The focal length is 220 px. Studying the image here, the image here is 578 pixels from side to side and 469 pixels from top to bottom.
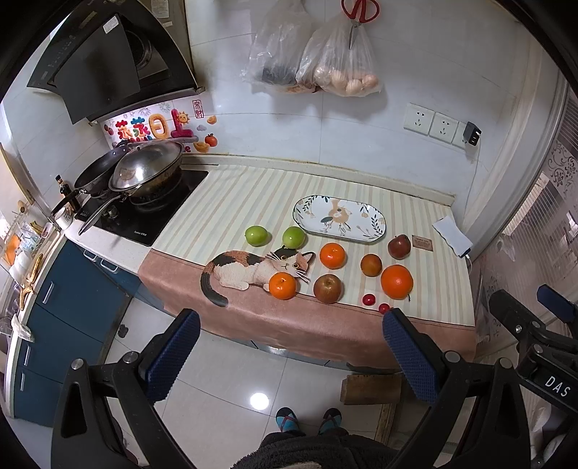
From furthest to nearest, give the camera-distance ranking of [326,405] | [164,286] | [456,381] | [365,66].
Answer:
[326,405] > [164,286] > [365,66] > [456,381]

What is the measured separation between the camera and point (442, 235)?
60.9cm

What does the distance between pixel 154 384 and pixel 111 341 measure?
1719mm

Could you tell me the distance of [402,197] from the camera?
73.4 centimetres

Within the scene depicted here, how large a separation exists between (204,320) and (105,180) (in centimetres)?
78.2

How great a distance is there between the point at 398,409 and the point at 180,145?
5.227 feet

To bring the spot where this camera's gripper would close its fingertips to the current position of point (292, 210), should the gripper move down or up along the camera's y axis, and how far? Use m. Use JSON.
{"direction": "up", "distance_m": 0.141}

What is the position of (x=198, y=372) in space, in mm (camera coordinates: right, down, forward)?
(-528, 738, 1044)

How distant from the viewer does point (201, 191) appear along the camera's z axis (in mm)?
771

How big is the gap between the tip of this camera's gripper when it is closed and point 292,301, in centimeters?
38.8

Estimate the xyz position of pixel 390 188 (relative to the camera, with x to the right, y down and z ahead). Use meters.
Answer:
(0.376, -0.212, 0.756)

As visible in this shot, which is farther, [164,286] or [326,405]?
[326,405]

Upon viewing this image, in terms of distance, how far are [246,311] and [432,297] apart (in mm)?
484

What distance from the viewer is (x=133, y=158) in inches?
23.36

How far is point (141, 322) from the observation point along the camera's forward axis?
1.21 m

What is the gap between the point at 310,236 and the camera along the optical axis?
2.055ft

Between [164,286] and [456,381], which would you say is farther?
[164,286]

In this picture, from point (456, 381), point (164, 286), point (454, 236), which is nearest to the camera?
point (456, 381)

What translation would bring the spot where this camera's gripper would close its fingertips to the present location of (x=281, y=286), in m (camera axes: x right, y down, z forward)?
(-0.020, 0.058, 0.354)

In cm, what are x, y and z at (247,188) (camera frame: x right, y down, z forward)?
(-15.5, -20.2, 76.8)

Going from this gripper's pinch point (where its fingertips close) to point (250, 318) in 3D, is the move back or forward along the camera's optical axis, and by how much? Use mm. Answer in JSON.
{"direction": "forward", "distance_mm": 365}

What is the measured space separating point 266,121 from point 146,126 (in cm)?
62.9

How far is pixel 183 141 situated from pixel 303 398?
1400 mm

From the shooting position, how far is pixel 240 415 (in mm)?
907

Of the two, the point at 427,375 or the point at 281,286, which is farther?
the point at 281,286

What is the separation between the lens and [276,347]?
593mm

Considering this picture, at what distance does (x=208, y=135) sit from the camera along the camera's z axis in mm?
785
